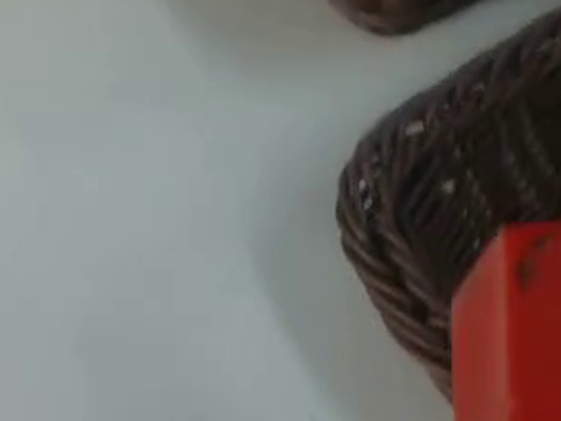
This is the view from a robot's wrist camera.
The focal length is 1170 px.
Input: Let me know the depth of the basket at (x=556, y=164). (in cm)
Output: about 35.9 cm
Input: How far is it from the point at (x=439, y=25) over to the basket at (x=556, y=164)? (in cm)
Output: about 7.9 cm
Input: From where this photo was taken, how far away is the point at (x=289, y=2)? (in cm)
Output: about 42.6 cm
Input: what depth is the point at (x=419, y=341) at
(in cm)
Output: about 29.6 cm
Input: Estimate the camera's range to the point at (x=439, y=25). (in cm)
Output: about 41.3 cm
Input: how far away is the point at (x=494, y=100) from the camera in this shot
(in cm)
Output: about 33.0 cm
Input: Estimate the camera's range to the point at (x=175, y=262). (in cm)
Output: about 38.1 cm
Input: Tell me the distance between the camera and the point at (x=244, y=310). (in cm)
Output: about 37.1 cm
